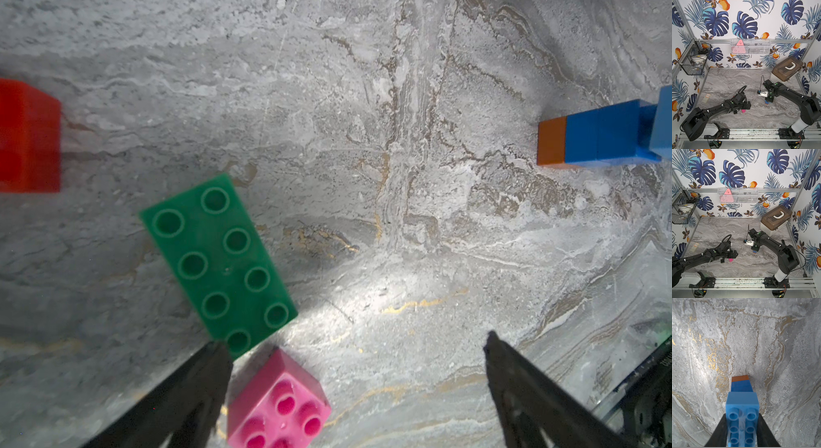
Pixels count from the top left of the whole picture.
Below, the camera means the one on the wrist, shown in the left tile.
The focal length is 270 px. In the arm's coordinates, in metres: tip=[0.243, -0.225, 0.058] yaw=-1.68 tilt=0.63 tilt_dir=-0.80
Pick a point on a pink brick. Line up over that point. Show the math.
Pink brick: pixel (277, 407)
Going straight down, the gripper lands at: (317, 308)
Offset right in the picture ≈ -0.023 m
Offset up in the picture ≈ -0.029 m
Picture right, in the arm's axes = (cos(yaw), sin(yaw)) = (cos(-1.68), sin(-1.68)) = (-0.109, -0.994)
Picture up, in the arm's axes = (-sin(yaw), cos(yaw)) = (0.994, -0.109)
Move = offset right × picture right + offset up × picture up = -0.023 × (-0.109, -0.994) + (-0.029) × (0.994, -0.109) = (-0.026, 0.026) m
Goal = tip + move = (0.243, -0.225) + (-0.026, 0.026) = (0.217, -0.199) m
Length of the move = √((-0.026)² + 0.026²) = 0.037 m
Lined up already (within 0.02 m)? 0.037 ≥ 0.02, so no
